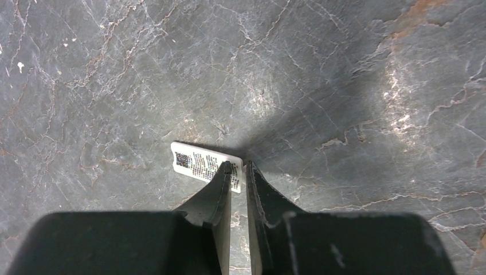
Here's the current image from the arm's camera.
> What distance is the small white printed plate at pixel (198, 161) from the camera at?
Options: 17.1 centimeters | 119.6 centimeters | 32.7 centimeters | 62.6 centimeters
17.1 centimeters
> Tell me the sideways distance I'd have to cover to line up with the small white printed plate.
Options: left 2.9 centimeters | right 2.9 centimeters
left 2.9 centimeters
